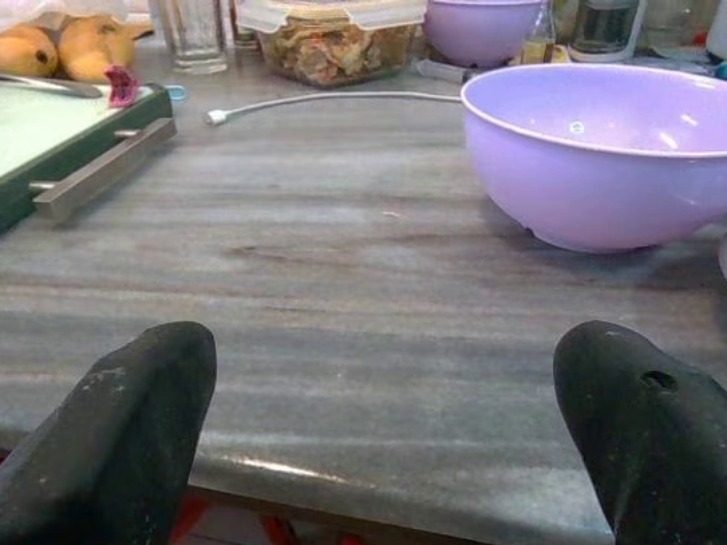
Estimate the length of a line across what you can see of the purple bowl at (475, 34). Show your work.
Real span: about 10.1 cm
Endpoints: (426, 34), (528, 34)
Span in pixels = 528 - 426 = 102 px
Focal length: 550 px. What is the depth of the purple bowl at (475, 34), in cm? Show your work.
Depth = focal length * real span / span in pixels = 550 * 10.1 / 102 = 54.5 cm
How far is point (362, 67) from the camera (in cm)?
49.9
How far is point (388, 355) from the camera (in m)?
0.204
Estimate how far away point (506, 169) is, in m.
0.229
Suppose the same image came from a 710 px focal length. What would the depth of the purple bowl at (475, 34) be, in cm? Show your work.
Depth = focal length * real span / span in pixels = 710 * 10.1 / 102 = 70.3 cm
